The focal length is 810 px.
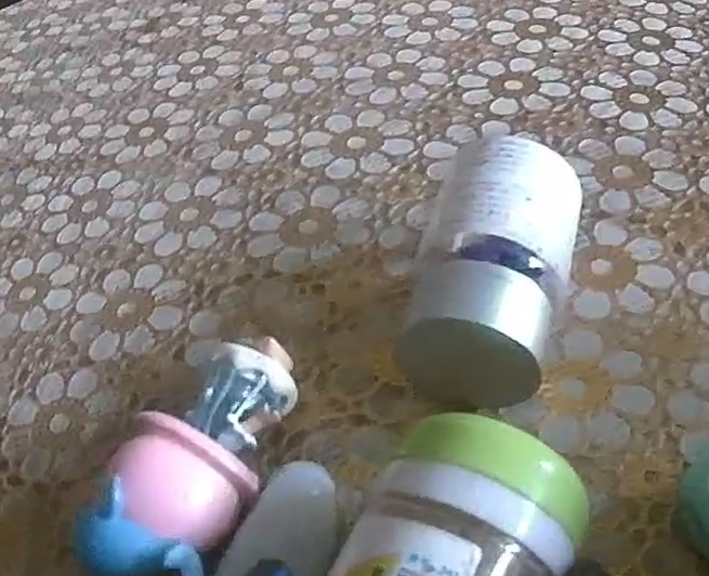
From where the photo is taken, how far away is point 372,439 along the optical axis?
0.213 meters

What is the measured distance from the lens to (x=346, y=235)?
268 mm

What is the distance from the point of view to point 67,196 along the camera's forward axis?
318 millimetres

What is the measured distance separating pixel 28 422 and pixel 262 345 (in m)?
0.089

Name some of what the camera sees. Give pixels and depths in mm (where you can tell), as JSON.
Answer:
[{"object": "lace-covered table", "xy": [38, 217]}, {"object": "pink-and-blue toy", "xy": [185, 492], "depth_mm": 182}, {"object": "silver-capped white bottle", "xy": [499, 270], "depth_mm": 193}]

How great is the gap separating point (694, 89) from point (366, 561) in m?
0.241

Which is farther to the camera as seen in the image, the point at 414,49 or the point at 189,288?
the point at 414,49

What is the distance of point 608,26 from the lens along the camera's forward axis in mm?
330

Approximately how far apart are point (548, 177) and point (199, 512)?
4.93 inches

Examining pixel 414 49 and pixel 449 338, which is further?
pixel 414 49

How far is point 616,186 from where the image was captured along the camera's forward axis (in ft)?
0.855

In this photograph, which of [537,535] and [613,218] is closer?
[537,535]

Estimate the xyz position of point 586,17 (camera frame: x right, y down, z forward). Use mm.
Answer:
(100, -123, 337)

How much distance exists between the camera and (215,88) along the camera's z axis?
1.144 feet

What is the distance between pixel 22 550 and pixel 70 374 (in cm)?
6.2

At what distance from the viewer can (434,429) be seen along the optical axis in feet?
0.482

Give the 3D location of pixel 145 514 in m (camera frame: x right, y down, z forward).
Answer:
(-0.049, 0.051, 0.178)

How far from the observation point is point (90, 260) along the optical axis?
0.287 meters
